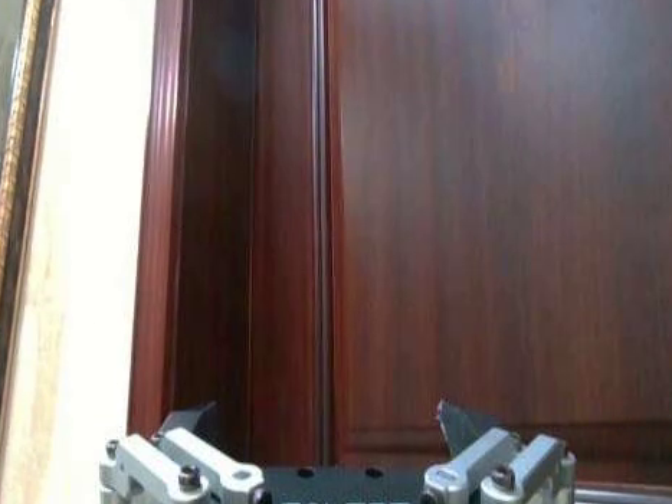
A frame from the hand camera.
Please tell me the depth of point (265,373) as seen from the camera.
approximately 54.7 cm

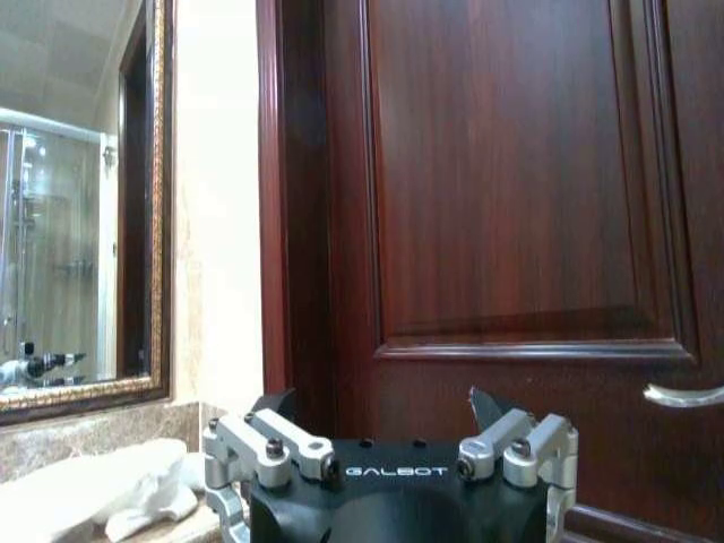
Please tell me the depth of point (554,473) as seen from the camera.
approximately 15.2 cm

